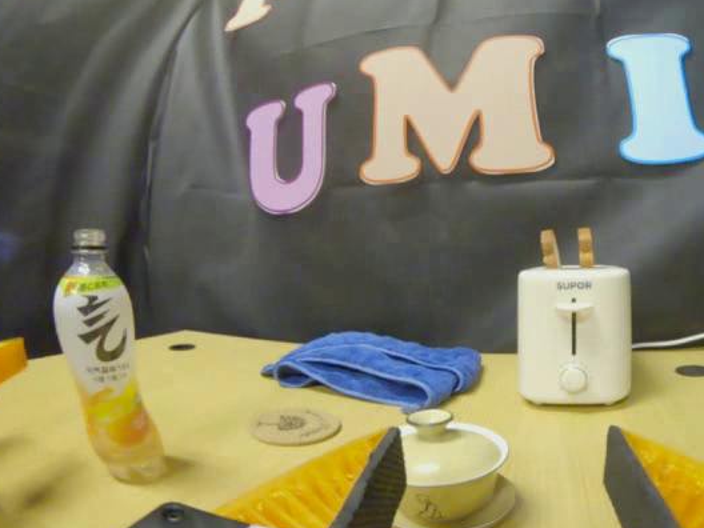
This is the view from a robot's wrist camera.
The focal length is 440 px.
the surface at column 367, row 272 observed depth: 90.8 centimeters
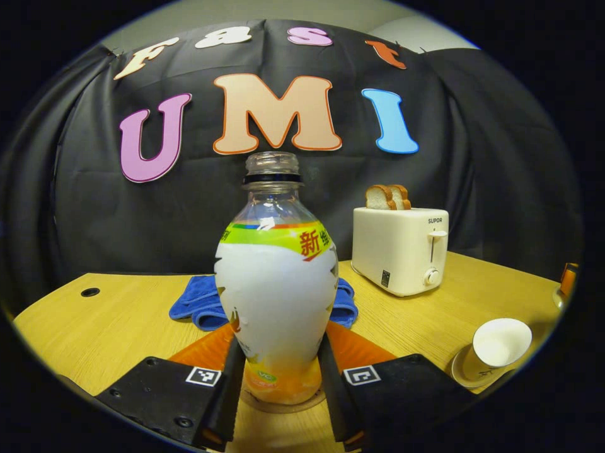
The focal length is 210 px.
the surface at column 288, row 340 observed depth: 8.3 centimeters
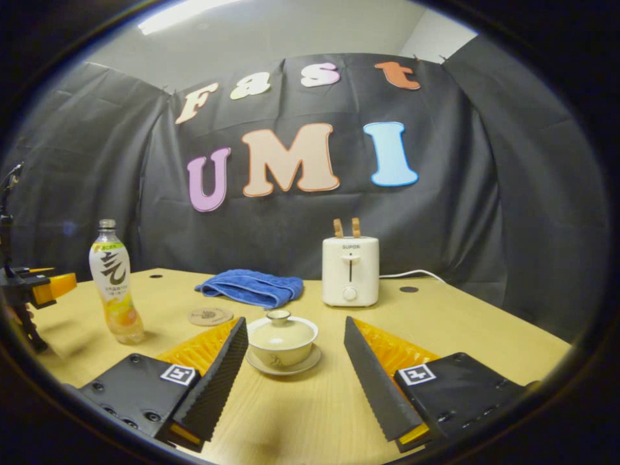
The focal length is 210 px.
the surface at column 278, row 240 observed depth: 83.2 centimeters
